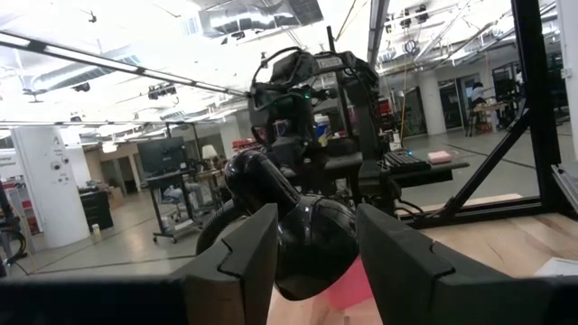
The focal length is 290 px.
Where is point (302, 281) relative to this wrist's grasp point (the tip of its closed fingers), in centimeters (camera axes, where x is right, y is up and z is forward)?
(0.1, -10.2, 19.4)

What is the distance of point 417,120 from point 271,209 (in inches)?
216.20

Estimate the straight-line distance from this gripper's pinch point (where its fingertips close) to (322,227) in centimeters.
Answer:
20.9

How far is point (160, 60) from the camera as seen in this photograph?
433.0 cm

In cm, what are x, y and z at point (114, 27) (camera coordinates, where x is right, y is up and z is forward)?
(-216.4, 168.2, 352.7)

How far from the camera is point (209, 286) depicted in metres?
0.041

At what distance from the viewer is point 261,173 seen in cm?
30.9

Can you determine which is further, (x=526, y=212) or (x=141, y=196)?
(x=141, y=196)

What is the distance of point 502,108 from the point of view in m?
4.991

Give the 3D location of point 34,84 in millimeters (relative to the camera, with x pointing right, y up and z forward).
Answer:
(-3630, 1145, 4084)

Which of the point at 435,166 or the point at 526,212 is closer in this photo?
the point at 526,212

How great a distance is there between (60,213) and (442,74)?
6.560 m

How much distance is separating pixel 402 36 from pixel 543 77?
499.7 cm

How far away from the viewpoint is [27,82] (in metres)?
4.103

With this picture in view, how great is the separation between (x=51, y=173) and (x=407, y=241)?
5.574 meters

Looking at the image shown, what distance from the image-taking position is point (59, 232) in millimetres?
4340

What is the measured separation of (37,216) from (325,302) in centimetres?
537.1

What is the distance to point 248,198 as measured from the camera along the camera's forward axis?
0.310m

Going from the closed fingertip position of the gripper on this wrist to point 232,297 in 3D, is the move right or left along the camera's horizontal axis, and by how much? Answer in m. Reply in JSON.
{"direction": "left", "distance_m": 0.021}

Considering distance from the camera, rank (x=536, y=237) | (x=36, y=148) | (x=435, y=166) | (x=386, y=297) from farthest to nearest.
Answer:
1. (x=36, y=148)
2. (x=435, y=166)
3. (x=536, y=237)
4. (x=386, y=297)

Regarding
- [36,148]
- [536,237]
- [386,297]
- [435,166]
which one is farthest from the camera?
[36,148]

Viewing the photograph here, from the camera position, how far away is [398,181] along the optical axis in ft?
3.614

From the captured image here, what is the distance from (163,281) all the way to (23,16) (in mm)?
4393

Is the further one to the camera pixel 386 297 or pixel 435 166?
pixel 435 166

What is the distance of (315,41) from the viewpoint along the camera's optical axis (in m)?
4.696

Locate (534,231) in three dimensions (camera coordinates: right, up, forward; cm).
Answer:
(47.5, -13.0, 56.6)

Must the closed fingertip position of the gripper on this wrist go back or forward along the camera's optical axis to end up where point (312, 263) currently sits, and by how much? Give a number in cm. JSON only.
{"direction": "forward", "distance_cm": 19.1}
